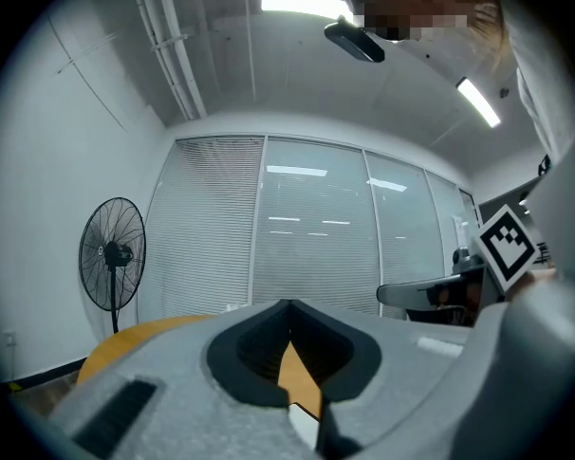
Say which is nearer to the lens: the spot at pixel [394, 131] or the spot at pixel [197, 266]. spot at pixel [197, 266]
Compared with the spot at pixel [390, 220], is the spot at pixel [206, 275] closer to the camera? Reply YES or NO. YES
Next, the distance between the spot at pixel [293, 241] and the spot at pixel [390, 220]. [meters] 1.03
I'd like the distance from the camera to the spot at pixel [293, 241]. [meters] 1.13
